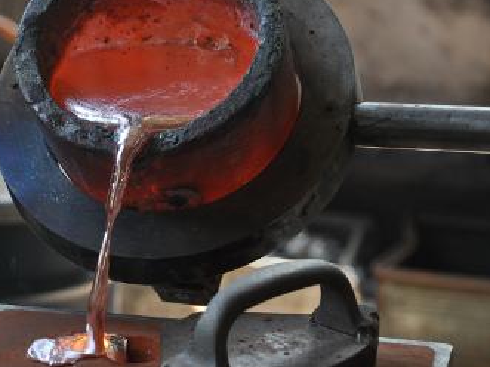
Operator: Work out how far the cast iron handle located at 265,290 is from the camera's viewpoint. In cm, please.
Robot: Looks like 132 centimetres.
